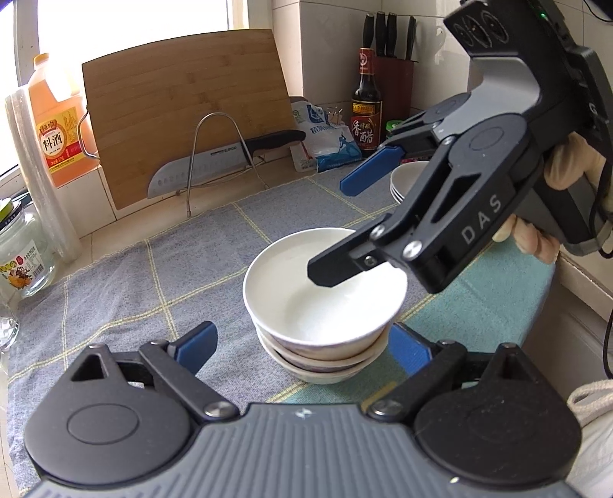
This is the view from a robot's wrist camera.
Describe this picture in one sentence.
A black hand-held gripper with blue pads is over a stack of white bowls on a cloth-covered counter, with a second gripper at the right and a cutting board, knife and bottles behind.
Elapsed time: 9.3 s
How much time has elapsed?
9.3 seconds
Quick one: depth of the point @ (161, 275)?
The point @ (161, 275) sits about 0.332 metres away.
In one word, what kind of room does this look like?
Kitchen
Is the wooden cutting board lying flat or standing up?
The cutting board is standing up.
